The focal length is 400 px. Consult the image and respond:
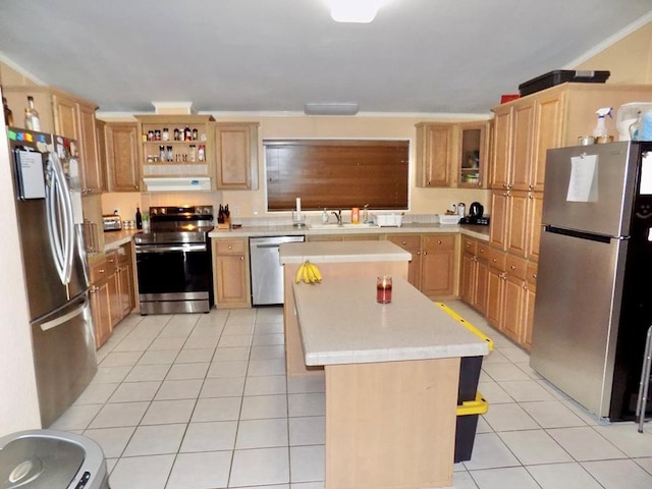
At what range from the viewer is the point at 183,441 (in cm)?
228

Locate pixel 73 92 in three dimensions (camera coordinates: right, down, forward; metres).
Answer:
(-2.66, -1.61, 4.25)

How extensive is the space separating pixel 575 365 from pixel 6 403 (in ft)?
10.2

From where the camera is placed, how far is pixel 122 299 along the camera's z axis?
418cm

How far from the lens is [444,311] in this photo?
2.07 meters

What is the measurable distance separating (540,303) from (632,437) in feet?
3.04

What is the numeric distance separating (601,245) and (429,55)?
2.17 metres

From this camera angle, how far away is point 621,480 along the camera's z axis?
1.97 meters

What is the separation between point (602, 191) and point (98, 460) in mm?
2751

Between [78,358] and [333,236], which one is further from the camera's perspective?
[333,236]

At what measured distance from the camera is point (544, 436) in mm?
2311

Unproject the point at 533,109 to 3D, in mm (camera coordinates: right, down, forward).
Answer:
(1637, -1066, 3178)

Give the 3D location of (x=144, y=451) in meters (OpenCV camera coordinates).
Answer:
(-0.99, 1.13, 2.20)

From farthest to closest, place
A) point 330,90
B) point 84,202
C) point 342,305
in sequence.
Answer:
point 330,90 → point 84,202 → point 342,305

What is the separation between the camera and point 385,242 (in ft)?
10.8

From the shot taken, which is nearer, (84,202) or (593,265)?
(593,265)

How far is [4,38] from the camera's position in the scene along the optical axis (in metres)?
3.11

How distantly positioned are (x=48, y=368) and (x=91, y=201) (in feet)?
5.77

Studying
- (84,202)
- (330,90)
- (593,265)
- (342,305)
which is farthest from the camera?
(330,90)

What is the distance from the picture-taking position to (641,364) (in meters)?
2.32

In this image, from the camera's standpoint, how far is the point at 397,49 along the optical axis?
342cm

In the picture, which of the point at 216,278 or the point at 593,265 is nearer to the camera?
the point at 593,265

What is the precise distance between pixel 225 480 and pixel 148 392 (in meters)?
1.15
